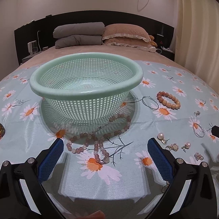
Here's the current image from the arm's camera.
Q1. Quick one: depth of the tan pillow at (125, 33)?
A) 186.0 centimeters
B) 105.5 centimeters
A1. B

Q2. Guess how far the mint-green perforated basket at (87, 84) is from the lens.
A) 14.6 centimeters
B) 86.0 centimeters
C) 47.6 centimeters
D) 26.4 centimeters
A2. D

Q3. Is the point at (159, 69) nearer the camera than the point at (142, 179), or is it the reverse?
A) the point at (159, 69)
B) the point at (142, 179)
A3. B

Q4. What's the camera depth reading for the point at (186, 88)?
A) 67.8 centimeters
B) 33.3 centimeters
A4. B

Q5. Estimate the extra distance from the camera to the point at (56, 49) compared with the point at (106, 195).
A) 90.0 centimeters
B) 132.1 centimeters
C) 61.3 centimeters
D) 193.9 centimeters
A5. A

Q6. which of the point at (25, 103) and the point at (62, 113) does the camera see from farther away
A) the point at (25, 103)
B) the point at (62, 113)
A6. A

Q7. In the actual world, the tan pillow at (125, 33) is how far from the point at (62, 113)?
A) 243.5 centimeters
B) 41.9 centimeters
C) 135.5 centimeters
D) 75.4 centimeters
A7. C

